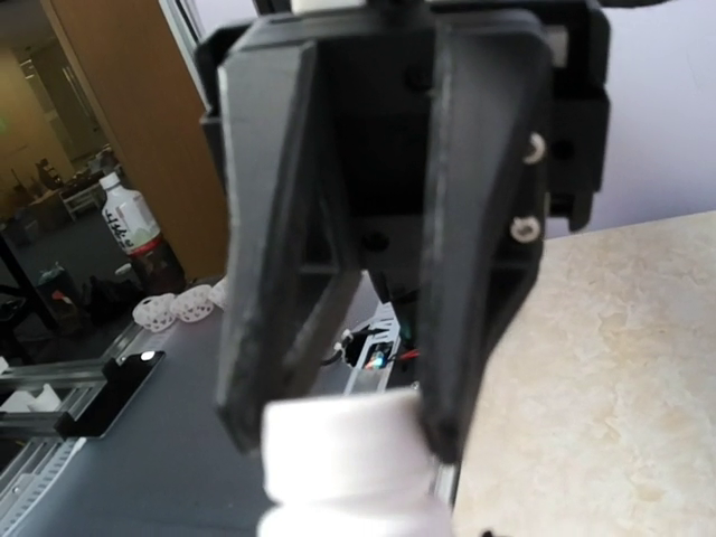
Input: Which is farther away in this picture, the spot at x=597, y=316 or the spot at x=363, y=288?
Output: The spot at x=363, y=288
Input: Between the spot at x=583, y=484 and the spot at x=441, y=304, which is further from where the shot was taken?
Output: The spot at x=583, y=484
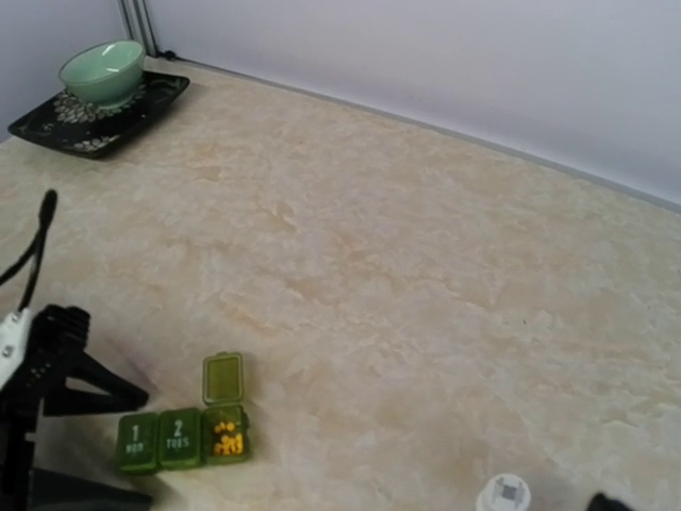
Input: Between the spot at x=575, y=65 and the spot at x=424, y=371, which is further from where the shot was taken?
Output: The spot at x=575, y=65
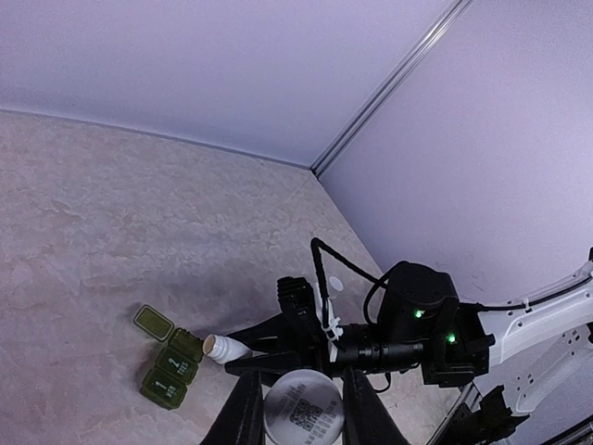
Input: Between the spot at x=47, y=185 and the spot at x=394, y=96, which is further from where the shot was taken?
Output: The spot at x=394, y=96
